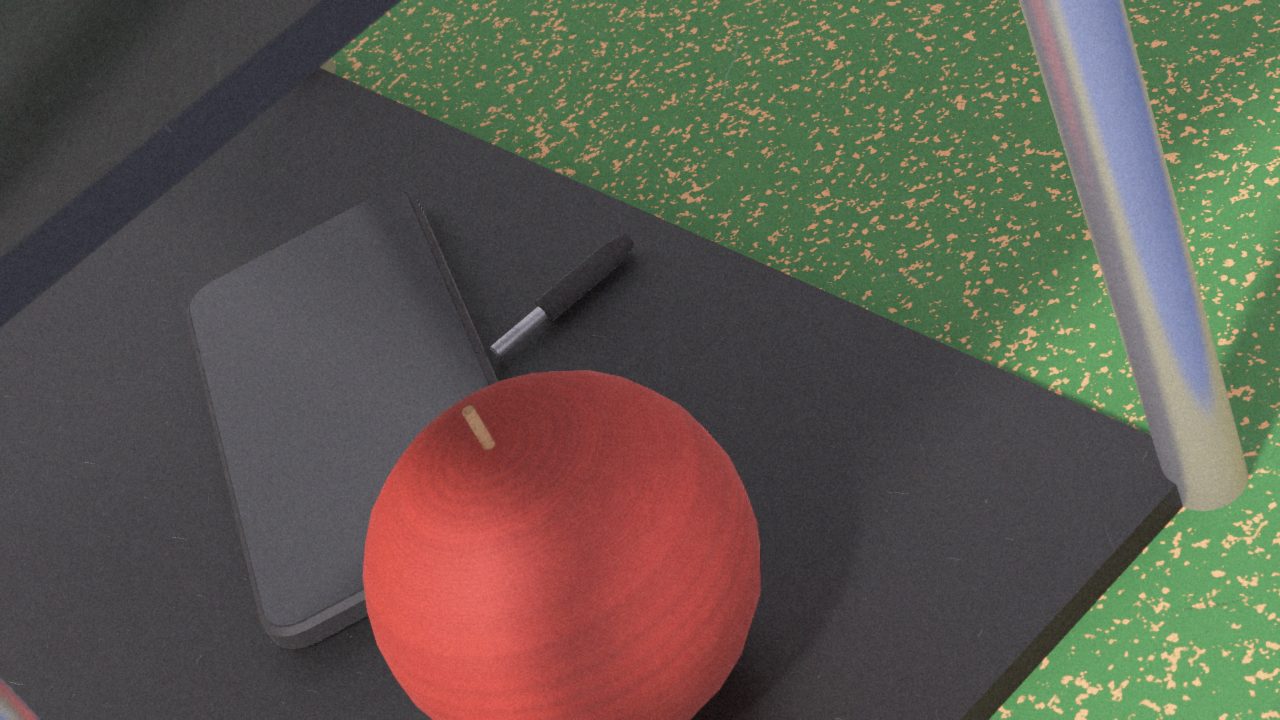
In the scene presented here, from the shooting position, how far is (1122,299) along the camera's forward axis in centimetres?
40.2

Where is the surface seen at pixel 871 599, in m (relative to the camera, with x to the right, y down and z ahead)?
(0.050, 0.051, 0.446)

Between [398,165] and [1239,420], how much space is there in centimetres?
28.3

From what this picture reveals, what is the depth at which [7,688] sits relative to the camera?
0.270 m

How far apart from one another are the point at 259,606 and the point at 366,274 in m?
0.118

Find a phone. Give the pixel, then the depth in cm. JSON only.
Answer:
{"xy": [328, 396], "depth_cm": 55.2}

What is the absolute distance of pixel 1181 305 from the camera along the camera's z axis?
1.317 feet

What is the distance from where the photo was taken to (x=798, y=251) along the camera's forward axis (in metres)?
0.548

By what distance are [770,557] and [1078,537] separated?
0.069 meters

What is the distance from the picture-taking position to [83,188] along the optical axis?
256 millimetres

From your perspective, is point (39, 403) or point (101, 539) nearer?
point (101, 539)

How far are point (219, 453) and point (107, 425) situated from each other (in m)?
0.048

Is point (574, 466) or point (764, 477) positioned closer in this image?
point (574, 466)

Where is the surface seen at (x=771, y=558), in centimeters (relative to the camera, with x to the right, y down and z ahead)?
(2.9, 4.4, 46.5)

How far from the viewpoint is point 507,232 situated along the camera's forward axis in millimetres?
590

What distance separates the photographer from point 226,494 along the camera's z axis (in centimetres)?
55.3

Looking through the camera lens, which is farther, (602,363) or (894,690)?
(602,363)

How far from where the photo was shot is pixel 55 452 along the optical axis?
1.952 ft
